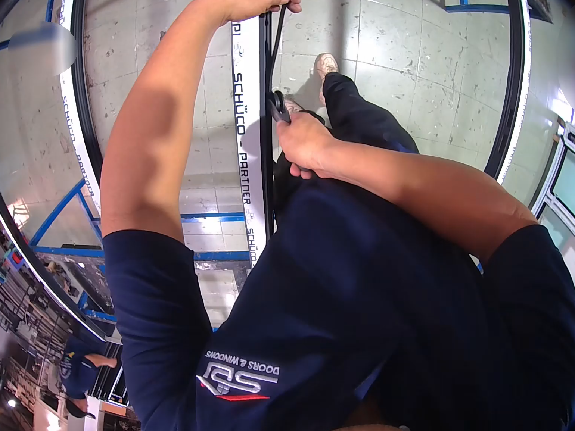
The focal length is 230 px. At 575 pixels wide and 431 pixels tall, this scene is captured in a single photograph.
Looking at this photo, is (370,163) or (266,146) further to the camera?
(266,146)

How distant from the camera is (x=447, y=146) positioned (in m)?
1.349

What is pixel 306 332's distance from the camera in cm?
16.2

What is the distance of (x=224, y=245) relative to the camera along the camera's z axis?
1771 mm

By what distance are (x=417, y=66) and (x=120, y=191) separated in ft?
5.053

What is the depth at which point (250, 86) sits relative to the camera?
0.339 metres

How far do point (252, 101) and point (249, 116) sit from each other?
0.028m

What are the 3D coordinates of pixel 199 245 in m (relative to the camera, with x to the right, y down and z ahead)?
(-0.706, 0.240, 1.734)

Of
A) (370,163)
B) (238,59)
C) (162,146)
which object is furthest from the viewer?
(238,59)

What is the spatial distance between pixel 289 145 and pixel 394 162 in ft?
0.459

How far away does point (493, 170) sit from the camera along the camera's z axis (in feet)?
1.630

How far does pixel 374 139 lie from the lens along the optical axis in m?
0.471

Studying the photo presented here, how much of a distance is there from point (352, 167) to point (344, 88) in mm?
811

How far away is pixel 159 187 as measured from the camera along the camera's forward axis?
20.0 centimetres

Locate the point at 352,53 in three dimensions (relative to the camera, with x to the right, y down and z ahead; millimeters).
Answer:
(356, -874, 977)

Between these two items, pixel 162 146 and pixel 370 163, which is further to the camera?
pixel 370 163

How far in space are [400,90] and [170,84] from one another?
1390mm

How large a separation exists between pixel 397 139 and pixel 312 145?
0.291 meters

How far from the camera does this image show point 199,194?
1.466m

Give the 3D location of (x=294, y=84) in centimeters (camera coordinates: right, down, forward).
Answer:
(4.0, -69.4, 107.8)

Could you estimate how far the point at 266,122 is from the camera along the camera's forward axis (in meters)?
0.388

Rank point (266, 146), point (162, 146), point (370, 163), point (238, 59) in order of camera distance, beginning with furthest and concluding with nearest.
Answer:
1. point (266, 146)
2. point (238, 59)
3. point (370, 163)
4. point (162, 146)
